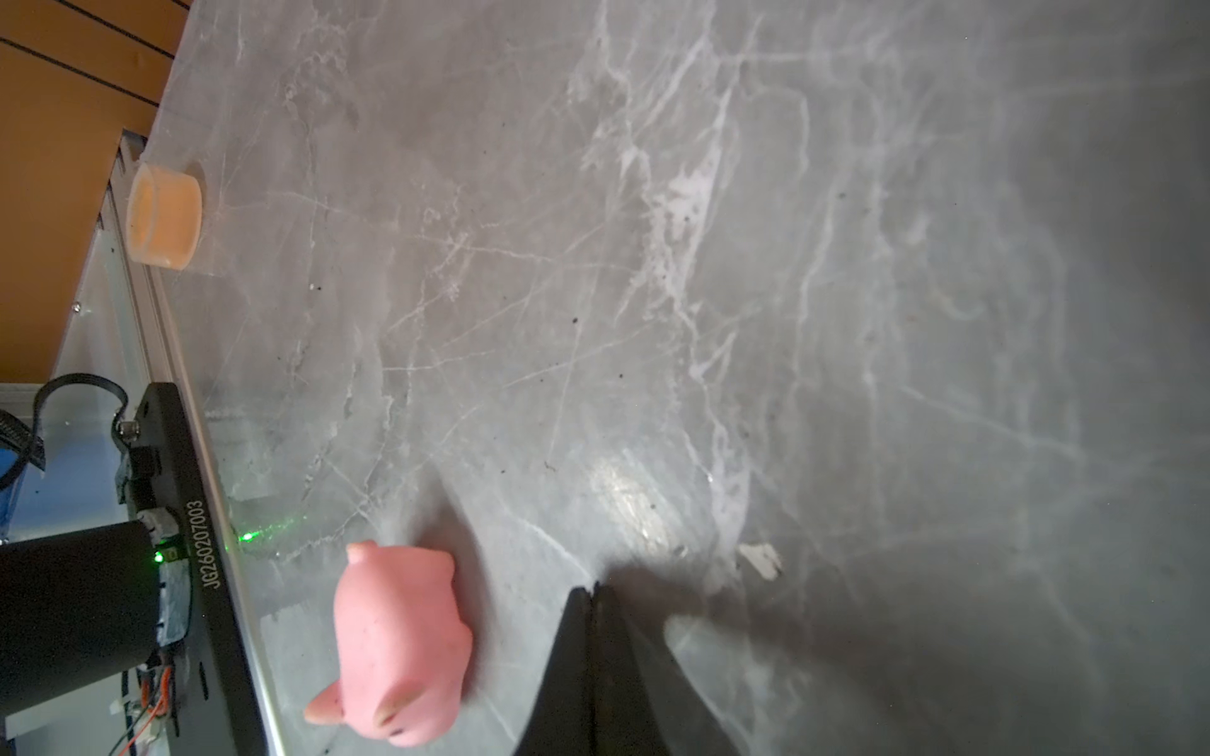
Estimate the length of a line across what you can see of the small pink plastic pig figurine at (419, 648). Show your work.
Physical size ≈ 3.5 cm
Edge pixels: (335, 626), (468, 661)
Apparent size = √((468 - 335)² + (661 - 626)²) = 138 px
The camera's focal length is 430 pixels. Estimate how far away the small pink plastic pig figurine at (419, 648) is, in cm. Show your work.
Distance = focal length × physical size / apparent size = 430 × 3.5 / 138 = 10.9 cm
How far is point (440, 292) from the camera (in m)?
0.13
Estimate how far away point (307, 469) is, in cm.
16.6
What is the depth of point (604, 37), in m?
0.11
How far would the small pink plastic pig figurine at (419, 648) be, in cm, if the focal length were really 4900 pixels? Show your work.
Distance = focal length × physical size / apparent size = 4900 × 3.5 / 138 = 124.3 cm
